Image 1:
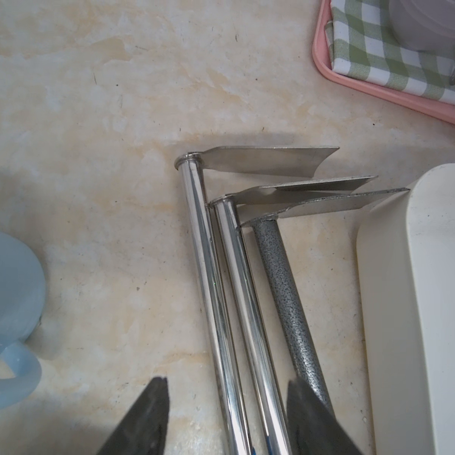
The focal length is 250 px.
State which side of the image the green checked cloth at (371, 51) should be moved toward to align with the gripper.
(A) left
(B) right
A
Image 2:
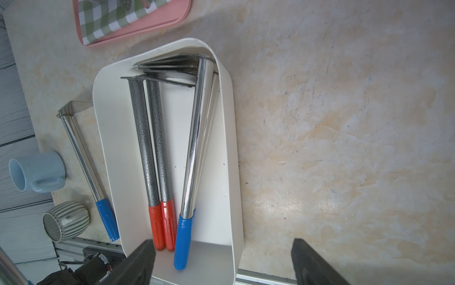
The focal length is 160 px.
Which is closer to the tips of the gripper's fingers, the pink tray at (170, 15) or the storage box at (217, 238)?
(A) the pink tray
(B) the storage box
B
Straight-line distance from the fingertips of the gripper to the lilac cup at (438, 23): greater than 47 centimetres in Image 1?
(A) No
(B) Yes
A
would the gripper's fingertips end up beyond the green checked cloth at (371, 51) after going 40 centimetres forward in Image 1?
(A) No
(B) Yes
B
